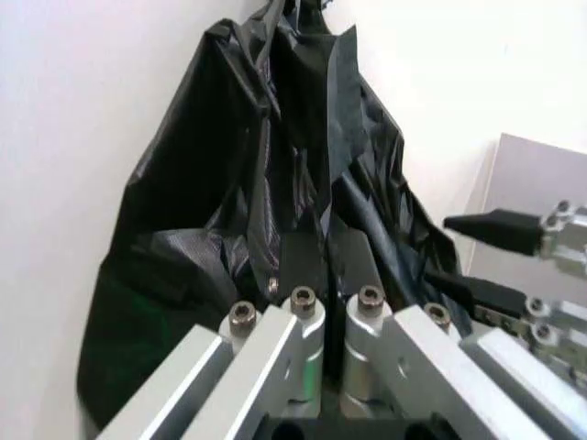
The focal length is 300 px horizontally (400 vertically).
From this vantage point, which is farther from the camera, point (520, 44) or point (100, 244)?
point (520, 44)

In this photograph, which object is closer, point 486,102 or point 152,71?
point 152,71

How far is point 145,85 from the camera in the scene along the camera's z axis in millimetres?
288

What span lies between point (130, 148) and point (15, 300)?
0.514 ft

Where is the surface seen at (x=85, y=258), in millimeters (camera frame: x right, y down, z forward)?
(-217, 27, 307)

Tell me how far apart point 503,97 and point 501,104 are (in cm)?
1.1

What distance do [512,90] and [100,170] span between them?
0.709m

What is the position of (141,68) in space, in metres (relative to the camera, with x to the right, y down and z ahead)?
(-0.145, -0.112, 0.282)

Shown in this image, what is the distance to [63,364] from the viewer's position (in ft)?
1.075

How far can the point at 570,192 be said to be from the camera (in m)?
0.515

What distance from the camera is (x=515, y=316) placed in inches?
7.41

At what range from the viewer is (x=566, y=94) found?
69.0cm

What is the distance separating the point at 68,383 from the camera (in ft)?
1.103

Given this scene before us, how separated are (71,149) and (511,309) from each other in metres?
0.369

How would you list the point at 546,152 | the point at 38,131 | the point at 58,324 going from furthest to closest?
the point at 546,152 → the point at 58,324 → the point at 38,131

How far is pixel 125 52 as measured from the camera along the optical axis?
0.893 ft

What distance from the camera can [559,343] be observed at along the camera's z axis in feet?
0.554

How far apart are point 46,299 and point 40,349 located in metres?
0.046

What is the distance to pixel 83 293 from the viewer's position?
316 mm

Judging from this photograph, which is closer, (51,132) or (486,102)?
(51,132)

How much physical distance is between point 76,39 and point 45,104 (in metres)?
0.050

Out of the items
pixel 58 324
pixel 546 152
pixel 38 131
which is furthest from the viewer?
pixel 546 152

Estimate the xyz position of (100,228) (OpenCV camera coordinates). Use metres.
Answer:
(-0.200, 0.003, 0.305)
